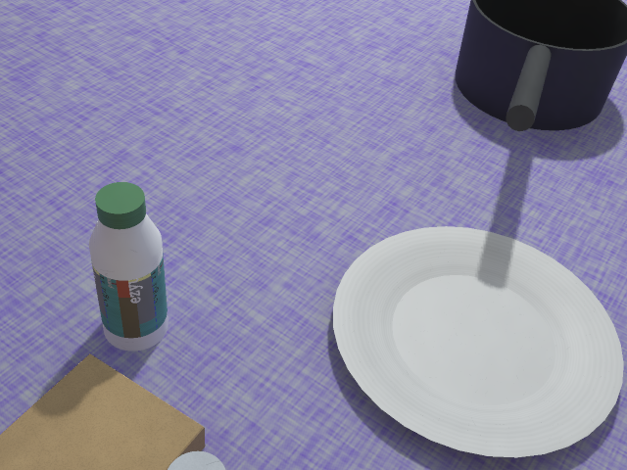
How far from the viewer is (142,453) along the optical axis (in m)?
0.453

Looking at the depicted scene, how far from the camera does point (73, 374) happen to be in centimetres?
48.9

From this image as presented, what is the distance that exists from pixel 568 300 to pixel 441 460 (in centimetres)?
18.1

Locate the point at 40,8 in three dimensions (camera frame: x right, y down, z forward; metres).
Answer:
(-0.316, -0.263, 0.872)

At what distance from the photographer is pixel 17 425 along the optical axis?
0.460 m

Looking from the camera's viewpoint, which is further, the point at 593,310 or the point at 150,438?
the point at 593,310

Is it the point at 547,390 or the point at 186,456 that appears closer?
the point at 186,456

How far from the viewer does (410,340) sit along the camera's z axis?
0.560 m

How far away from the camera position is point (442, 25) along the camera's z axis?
92.3 centimetres

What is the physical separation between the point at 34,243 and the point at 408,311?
302 millimetres

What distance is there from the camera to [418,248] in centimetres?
62.0

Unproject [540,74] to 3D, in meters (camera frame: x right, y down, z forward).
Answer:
(0.195, -0.138, 0.648)

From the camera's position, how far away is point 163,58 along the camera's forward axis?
0.817m

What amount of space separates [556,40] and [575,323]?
0.426 meters

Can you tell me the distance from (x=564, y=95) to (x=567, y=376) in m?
0.324

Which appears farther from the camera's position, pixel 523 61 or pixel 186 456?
pixel 523 61

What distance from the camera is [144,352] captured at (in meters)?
0.537
